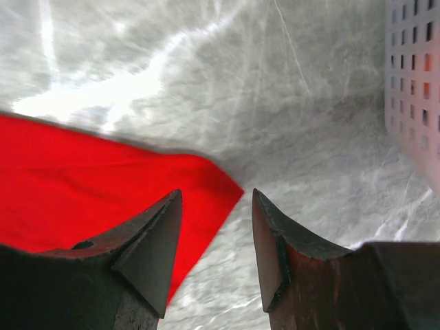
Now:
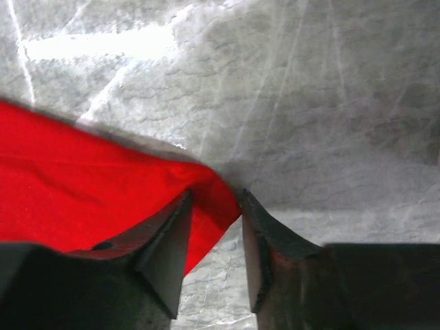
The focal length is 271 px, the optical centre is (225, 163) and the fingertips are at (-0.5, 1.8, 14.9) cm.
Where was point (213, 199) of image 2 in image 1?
[215, 184]
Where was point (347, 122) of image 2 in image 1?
[312, 106]
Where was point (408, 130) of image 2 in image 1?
[359, 106]
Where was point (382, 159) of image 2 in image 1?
[345, 132]
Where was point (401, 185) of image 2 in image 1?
[365, 152]
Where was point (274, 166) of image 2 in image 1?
[261, 149]
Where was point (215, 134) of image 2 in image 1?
[211, 128]
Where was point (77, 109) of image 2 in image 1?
[100, 122]
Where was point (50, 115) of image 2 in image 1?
[78, 129]
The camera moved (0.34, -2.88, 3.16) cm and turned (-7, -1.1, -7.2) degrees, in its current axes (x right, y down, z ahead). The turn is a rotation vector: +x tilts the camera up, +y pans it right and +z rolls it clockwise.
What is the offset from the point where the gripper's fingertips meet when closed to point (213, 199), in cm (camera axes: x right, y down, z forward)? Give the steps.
Match in image 1: (215, 184)
Lens distortion: small
Corrected for the turn = (215, 184) rotated by (7, 1.1, 7.2) degrees = (220, 150)
Shift in y = 150 - 199 = -49 px
Pixels from centre = 150 - 163 = -13 px
Depth = (focal length × move down - pixels from centre × move ahead) / shift = (271 × (-2.88) - (-13) × 3.16) / (-49) = (-780.48 - (-41.08)) / (-49) = -739.4 / (-49) = 15.1 cm
Right of the camera = (x - centre x) × depth / focal length = (213 - 225) × 15.1 / 271 = -0.7 cm
Down from the camera = (y - centre y) × depth / focal length = (199 - 163) × 15.1 / 271 = 2.0 cm
Offset = (right, down, depth) - fingertips = (-0.7, 2.0, 15.1) - (-0.5, 1.8, 14.9) = (-0.2, 0.2, 0.2) cm
Between the fingers? yes
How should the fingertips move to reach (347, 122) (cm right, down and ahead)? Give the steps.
Match in image 1: (312, 106)
Lens distortion: small
Corrected for the turn = (312, 106) rotated by (7, 1.1, 7.2) degrees = (329, 82)
Shift in y = 82 - 122 = -40 px
Pixels from centre = 82 - 163 = -81 px
Depth = (focal length × move down - pixels from centre × move ahead) / shift = (271 × (-2.88) - (-81) × 3.16) / (-40) = (-780.48 - (-255.96)) / (-40) = -524.52 / (-40) = 13.1 cm
Right of the camera = (x - centre x) × depth / focal length = (347 - 225) × 13.1 / 271 = 5.9 cm
Down from the camera = (y - centre y) × depth / focal length = (122 - 163) × 13.1 / 271 = -2.0 cm
Offset = (right, down, depth) - fingertips = (5.9, -2.0, 13.1) - (-0.5, 1.8, 14.9) = (6.4, -3.8, -1.8) cm
Between the fingers? no
